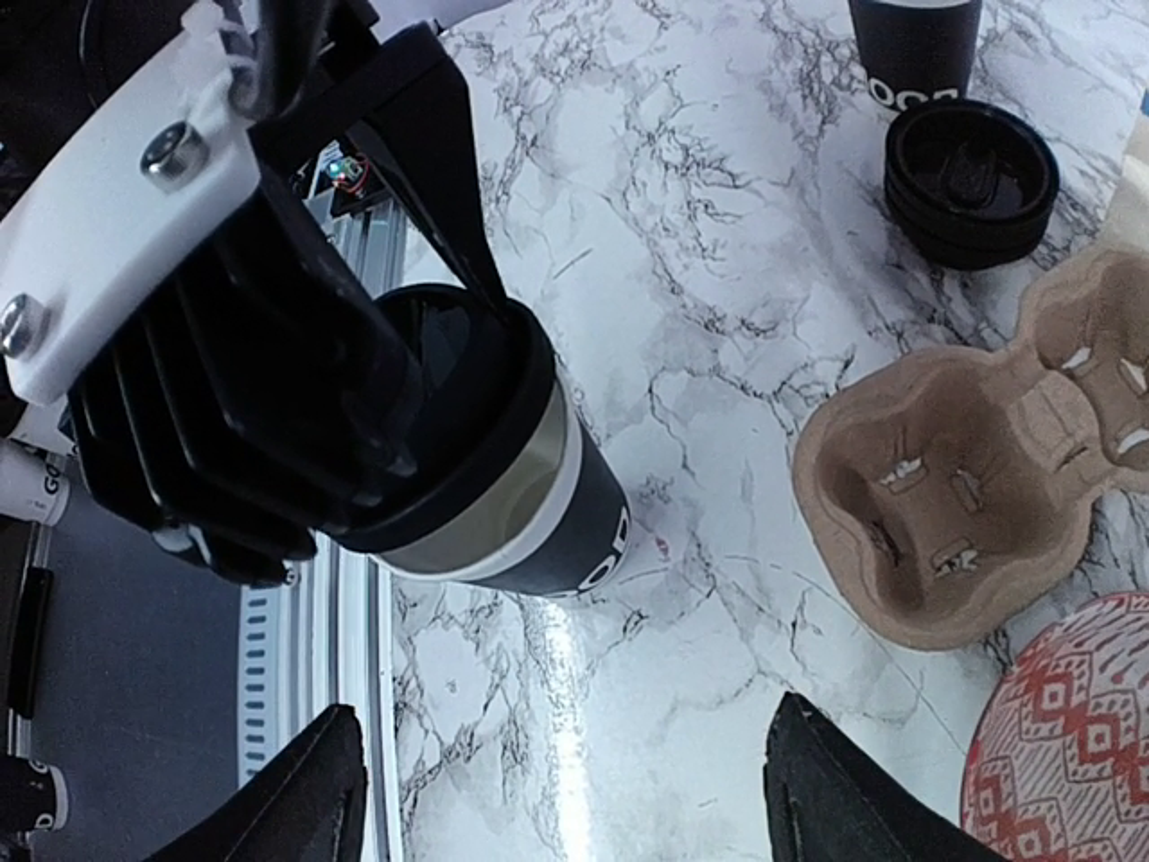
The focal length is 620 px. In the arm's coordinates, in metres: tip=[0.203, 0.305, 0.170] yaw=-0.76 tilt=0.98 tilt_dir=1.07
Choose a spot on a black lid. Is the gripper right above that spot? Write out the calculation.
Black lid: pixel (972, 175)
Where the gripper would land: (706, 723)
Gap right in the picture ≈ 0.174 m
Gap up in the picture ≈ 0.223 m
Picture right, in the arm's axes = (cos(yaw), sin(yaw)) = (cos(-0.76), sin(-0.76)) = (0.725, -0.689)
Picture up, in the arm's axes = (-sin(yaw), cos(yaw)) = (0.689, 0.725)
Move = gap right * picture right + gap up * picture up = 0.174 * (0.725, -0.689) + 0.223 * (0.689, 0.725) = (0.280, 0.042) m
Target = tip + move = (0.203, 0.305) + (0.280, 0.042) = (0.483, 0.347) m
Distance to move = sqrt(0.280^2 + 0.042^2) = 0.283 m
Lined up (within 0.02 m)? 0.283 >= 0.02, so no
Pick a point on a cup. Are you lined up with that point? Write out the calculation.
Cup: pixel (916, 43)
Where the gripper would land: (706, 723)
Gap right in the picture ≈ 0.169 m
Gap up in the picture ≈ 0.289 m
Picture right, in the arm's axes = (cos(yaw), sin(yaw)) = (cos(-0.76), sin(-0.76)) = (0.725, -0.689)
Picture up, in the arm's axes = (-sin(yaw), cos(yaw)) = (0.689, 0.725)
Move = gap right * picture right + gap up * picture up = 0.169 * (0.725, -0.689) + 0.289 * (0.689, 0.725) = (0.322, 0.093) m
Target = tip + move = (0.203, 0.305) + (0.322, 0.093) = (0.525, 0.398) m
Distance to move = sqrt(0.322^2 + 0.093^2) = 0.335 m
Lined up (within 0.02 m)? 0.335 >= 0.02, so no
